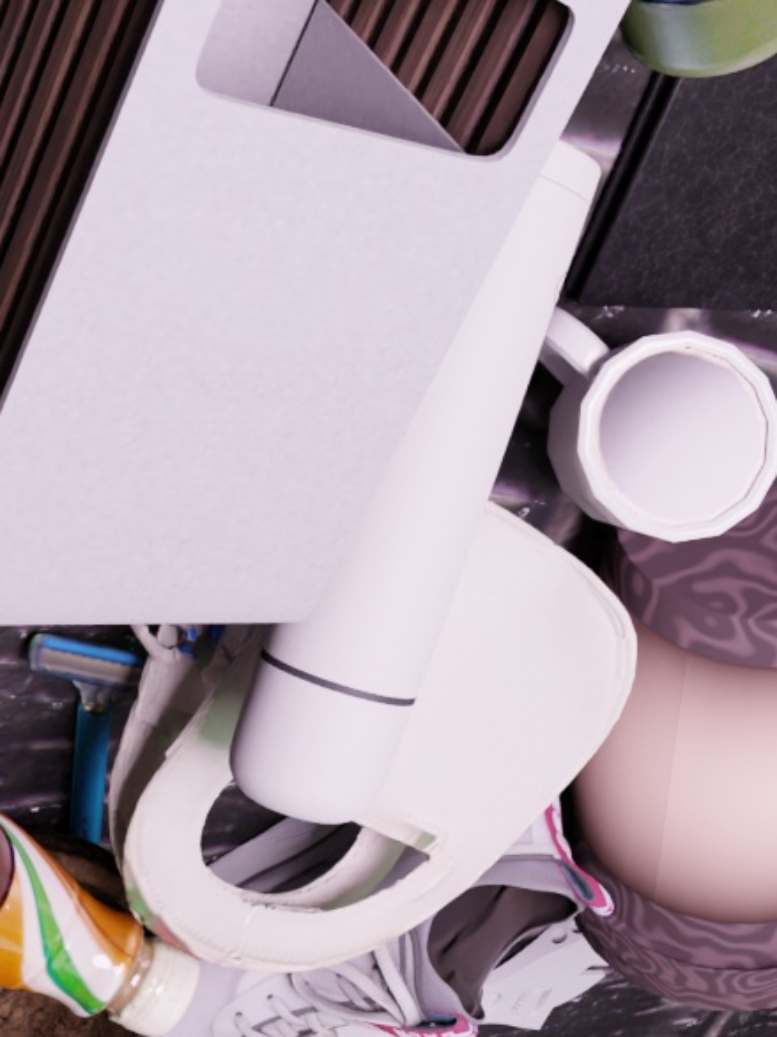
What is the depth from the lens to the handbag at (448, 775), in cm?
62.5
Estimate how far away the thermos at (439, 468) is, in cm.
51.6
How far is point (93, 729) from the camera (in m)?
0.620
